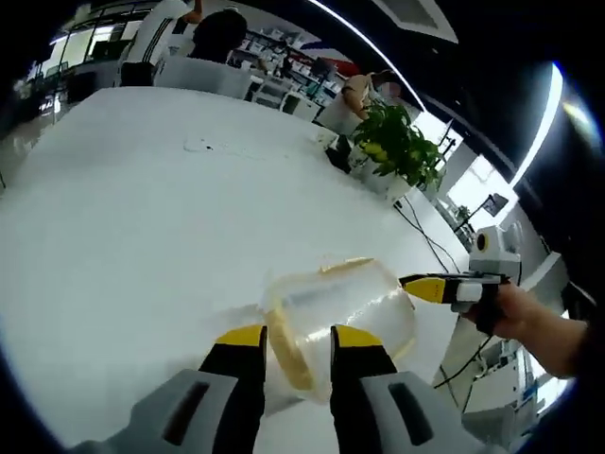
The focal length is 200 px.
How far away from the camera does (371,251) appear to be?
15.58 inches

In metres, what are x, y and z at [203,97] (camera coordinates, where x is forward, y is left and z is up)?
(0.593, 0.382, 0.541)

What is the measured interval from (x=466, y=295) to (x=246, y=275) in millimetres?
254

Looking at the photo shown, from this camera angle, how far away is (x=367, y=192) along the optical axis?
25.21 inches

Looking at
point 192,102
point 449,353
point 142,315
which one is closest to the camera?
point 142,315

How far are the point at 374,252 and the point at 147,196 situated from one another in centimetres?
42.0

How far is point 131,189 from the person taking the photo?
0.203 meters

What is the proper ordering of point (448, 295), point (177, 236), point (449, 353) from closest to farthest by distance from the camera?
1. point (448, 295)
2. point (177, 236)
3. point (449, 353)

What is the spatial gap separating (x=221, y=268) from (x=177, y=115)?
18.64 inches

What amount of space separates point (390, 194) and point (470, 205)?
465.4cm

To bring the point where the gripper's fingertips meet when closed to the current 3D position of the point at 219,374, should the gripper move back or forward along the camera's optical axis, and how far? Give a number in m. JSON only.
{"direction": "back", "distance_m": 0.065}

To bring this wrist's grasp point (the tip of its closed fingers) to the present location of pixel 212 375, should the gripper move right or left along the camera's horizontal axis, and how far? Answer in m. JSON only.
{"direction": "left", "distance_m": 0.030}

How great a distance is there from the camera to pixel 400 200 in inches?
32.62

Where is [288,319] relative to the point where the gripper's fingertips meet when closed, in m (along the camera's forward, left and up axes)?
(0.006, 0.005, -0.009)

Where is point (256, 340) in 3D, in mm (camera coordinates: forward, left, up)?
(88, 21, -53)

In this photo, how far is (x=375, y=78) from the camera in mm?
1060

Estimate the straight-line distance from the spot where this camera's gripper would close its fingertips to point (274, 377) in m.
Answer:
0.096

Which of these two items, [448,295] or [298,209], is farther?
[298,209]

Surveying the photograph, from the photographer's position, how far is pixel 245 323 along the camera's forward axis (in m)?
0.183

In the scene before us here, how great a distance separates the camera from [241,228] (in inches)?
10.42

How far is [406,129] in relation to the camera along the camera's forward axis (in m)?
0.527

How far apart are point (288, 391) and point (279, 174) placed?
391 mm

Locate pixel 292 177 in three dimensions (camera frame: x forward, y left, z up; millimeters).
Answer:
(440, 16, 128)

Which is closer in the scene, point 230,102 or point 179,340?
point 179,340

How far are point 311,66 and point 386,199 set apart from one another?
13.891ft

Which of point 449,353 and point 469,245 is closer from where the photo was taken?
point 449,353

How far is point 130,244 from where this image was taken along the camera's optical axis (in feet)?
0.535
